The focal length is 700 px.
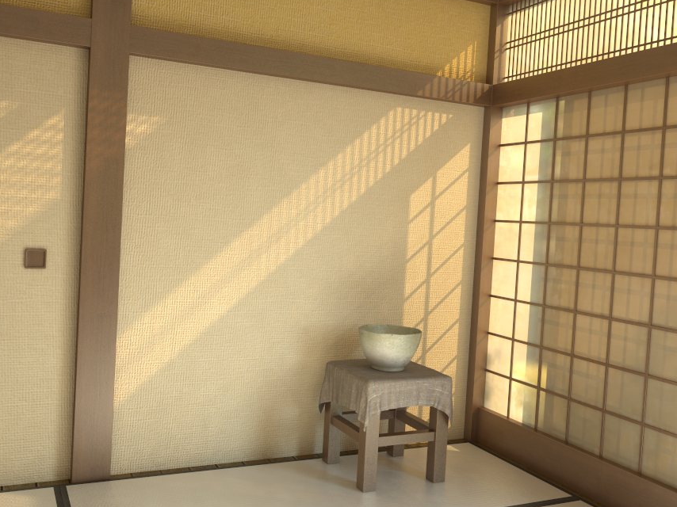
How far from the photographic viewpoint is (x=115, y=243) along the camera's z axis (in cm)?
362

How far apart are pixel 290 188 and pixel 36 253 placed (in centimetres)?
142

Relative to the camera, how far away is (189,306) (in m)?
3.89

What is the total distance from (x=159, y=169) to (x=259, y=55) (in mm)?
847

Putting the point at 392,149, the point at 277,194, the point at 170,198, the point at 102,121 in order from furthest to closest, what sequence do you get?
1. the point at 392,149
2. the point at 277,194
3. the point at 170,198
4. the point at 102,121

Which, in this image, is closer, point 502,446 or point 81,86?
point 81,86

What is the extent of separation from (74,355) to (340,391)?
56.1 inches

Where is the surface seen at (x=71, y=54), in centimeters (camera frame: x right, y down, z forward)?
(-135, -101, 354)

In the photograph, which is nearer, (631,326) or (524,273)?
(631,326)

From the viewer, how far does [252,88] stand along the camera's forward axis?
396 centimetres

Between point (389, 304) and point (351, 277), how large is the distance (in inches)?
12.9

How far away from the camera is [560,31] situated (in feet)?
13.7

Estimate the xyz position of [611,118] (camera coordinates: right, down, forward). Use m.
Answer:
(1.48, -0.73, 3.82)

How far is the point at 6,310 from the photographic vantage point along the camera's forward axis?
349 centimetres

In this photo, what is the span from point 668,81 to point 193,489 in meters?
3.16

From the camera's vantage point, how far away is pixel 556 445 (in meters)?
4.06

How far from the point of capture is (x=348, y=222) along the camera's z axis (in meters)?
4.28

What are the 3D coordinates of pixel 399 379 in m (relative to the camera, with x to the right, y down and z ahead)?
(0.33, 0.67, 3.76)

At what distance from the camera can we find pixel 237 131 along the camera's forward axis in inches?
155

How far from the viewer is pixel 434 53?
176 inches

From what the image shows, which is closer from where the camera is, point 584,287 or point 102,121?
point 102,121

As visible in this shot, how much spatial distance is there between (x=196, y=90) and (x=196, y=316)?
49.0 inches

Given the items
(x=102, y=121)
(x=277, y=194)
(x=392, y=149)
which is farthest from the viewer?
(x=392, y=149)
